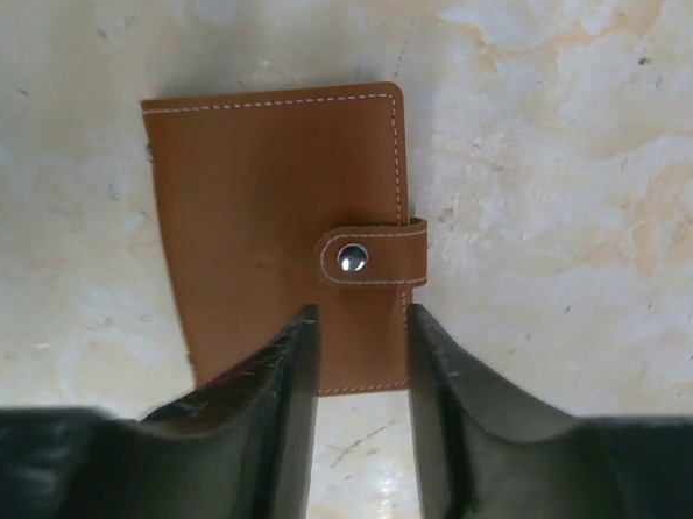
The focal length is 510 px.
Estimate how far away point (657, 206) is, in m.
0.18
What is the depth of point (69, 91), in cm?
15.8
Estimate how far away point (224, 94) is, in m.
0.15
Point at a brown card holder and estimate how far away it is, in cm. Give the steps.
Location: (282, 163)
Endpoints: (165, 253), (425, 233)
Span in the image = √((425 - 165)² + (253 - 233)²) = 261 px
Real span ≈ 8.5 cm
Distance from the camera = focal length × real span / span in the image = 510 × 8.5 / 261 = 16.6 cm
